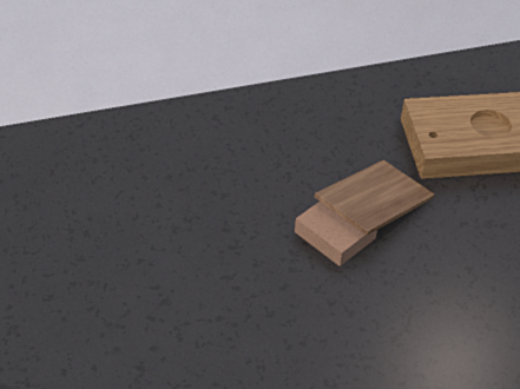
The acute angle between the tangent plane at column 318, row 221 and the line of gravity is 90 degrees.
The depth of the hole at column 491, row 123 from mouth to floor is 1.0 centimeters.
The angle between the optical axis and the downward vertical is 44 degrees.
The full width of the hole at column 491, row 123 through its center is 5.1 centimeters.
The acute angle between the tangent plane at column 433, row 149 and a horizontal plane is 0 degrees.
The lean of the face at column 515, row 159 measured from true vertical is 0 degrees.
